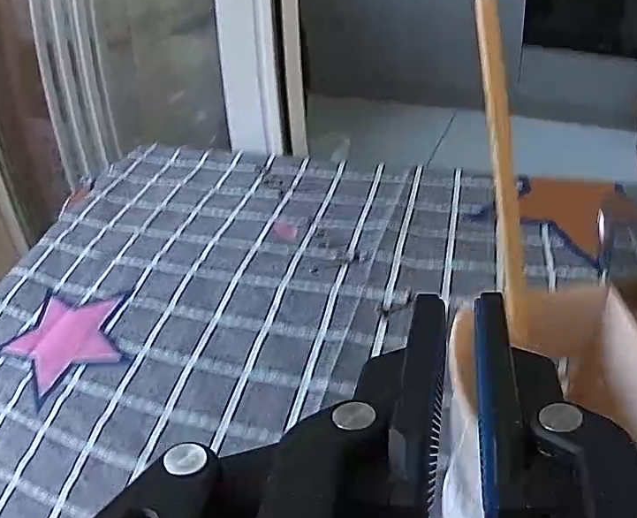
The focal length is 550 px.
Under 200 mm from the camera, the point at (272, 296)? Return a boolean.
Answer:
false
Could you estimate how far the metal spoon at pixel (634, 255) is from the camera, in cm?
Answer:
18.3 cm
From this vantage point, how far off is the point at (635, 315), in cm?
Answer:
18.7 cm
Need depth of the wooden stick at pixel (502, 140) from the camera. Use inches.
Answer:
6.8 in
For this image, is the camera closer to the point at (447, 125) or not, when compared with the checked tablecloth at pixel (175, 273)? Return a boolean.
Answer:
false
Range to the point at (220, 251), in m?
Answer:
0.449 m
